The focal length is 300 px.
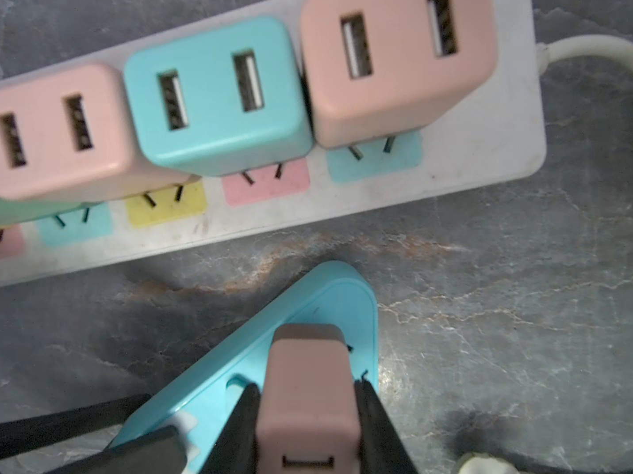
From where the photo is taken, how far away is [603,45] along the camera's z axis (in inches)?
5.26

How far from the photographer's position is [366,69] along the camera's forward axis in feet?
0.224

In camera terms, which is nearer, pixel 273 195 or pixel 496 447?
pixel 273 195

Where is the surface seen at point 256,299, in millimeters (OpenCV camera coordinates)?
(-31, 30, 152)

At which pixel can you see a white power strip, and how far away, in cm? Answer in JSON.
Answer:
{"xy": [473, 159], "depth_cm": 11.1}

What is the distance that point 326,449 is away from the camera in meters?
0.071

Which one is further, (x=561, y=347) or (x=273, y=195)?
(x=561, y=347)

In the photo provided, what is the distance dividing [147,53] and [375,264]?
0.389 ft

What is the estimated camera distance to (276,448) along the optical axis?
0.231 feet

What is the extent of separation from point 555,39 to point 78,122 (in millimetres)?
183

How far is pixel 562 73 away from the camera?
0.135 metres

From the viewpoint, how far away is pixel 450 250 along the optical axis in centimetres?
14.7

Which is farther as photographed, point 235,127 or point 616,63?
point 616,63

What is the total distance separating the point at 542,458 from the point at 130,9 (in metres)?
0.293

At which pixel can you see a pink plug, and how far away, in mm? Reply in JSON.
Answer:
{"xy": [308, 407], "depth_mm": 74}

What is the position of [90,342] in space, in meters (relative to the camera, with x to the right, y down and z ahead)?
(-0.125, 0.054, 0.158)

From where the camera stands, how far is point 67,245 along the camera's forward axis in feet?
0.393

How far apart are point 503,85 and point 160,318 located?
0.181m

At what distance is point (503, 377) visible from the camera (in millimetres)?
156
